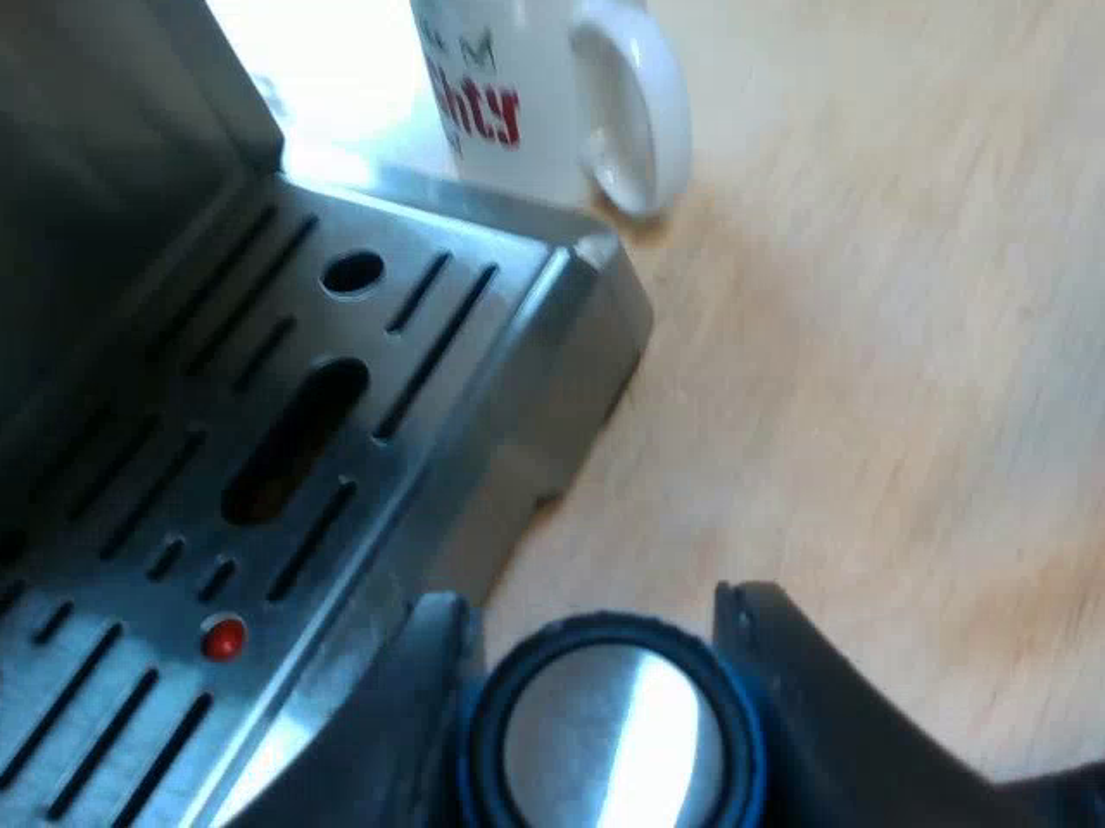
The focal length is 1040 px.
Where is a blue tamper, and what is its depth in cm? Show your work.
Location: (605, 733)
Edges: (472, 720), (762, 720)
Size in pixels = 762 - 472 = 290 px
Real size ≈ 2.5 cm
Distance from the camera = focal length · real size / size in pixels = 1040 · 2.5 / 290 = 9.0 cm
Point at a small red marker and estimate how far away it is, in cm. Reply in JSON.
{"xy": [221, 639], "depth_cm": 24.5}
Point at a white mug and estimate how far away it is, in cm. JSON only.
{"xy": [536, 87], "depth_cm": 34.9}
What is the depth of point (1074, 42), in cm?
41.6
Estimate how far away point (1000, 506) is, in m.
0.303
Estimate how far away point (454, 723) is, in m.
0.102
